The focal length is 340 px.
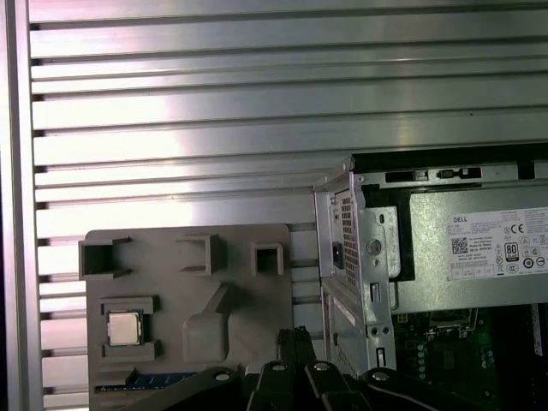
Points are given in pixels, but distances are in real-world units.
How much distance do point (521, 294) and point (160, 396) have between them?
22.8 cm

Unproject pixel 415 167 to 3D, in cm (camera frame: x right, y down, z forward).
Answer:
(8.7, -2.6, 20.7)

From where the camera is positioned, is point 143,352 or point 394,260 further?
point 143,352

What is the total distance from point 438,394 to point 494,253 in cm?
15.6

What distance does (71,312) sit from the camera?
363 mm

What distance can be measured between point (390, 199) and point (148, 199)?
26.6cm

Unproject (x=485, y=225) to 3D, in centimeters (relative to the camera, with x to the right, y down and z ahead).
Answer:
(13.7, 1.0, 21.7)

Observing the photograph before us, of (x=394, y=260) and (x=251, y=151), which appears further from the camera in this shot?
(x=251, y=151)

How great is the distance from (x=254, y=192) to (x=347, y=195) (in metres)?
0.123

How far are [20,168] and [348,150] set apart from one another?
0.363 m

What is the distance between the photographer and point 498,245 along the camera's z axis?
0.217m

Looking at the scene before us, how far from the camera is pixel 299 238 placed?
1.222 feet

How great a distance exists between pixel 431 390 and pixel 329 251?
265mm

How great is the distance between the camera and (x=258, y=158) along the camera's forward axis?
14.75 inches

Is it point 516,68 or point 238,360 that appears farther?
point 516,68

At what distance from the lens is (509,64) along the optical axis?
1.267ft

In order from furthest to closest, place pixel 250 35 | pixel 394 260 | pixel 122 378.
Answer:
pixel 250 35, pixel 122 378, pixel 394 260

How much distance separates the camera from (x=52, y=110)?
371mm

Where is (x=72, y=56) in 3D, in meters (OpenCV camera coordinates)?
(-0.226, -0.172, 0.375)

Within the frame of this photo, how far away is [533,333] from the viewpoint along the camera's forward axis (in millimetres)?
341

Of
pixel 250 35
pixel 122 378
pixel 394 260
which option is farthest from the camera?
pixel 250 35

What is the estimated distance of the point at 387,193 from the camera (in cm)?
20.6

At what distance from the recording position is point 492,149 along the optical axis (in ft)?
0.687
